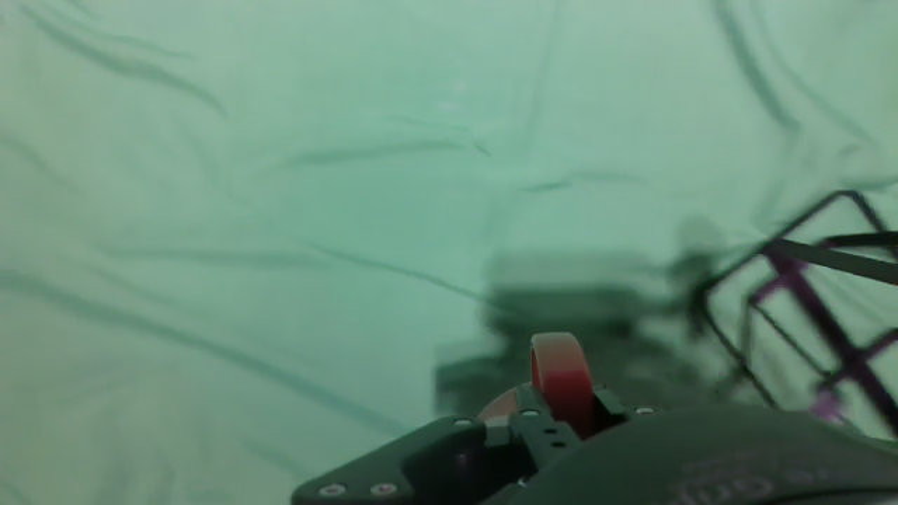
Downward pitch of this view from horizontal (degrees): 84
